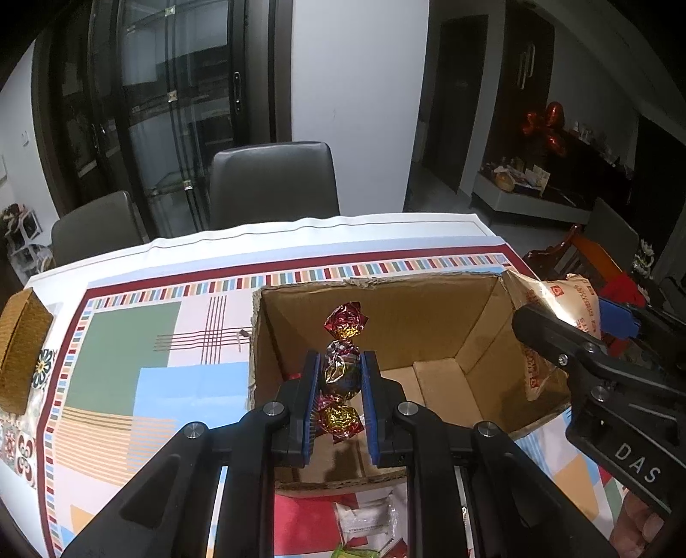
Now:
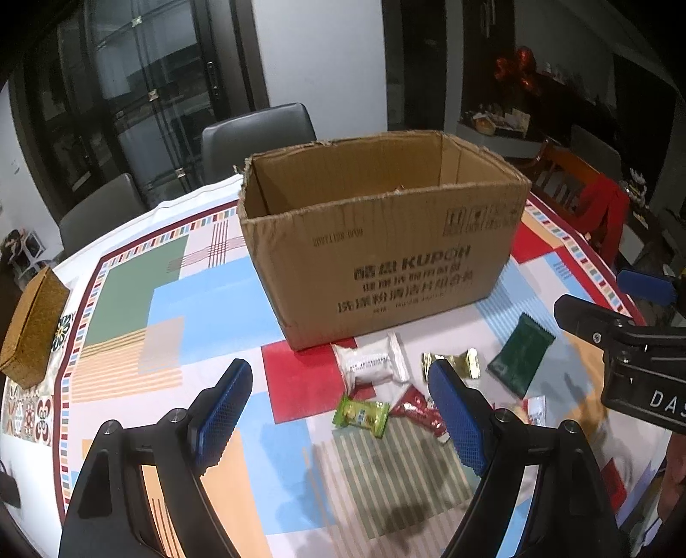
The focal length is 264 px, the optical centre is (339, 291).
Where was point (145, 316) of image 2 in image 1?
[131, 401]
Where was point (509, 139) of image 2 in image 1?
[526, 197]
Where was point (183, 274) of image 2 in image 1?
[172, 361]
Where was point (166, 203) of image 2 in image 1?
[162, 241]
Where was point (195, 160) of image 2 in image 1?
[204, 174]
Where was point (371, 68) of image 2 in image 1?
[404, 109]
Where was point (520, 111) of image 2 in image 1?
[541, 169]
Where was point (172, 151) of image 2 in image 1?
[182, 157]
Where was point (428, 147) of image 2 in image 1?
[478, 291]
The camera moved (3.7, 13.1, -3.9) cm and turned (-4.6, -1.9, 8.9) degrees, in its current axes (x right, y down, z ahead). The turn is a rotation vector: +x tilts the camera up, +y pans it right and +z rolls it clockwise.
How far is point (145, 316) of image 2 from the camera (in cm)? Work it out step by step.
Same point in image 1: (131, 401)
Lens distortion: too large to triangulate
Depth ≈ 30.8 cm
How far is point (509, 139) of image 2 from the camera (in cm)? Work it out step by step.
Same point in image 1: (526, 197)
Lens distortion: too large to triangulate
Depth ≈ 170.4 cm
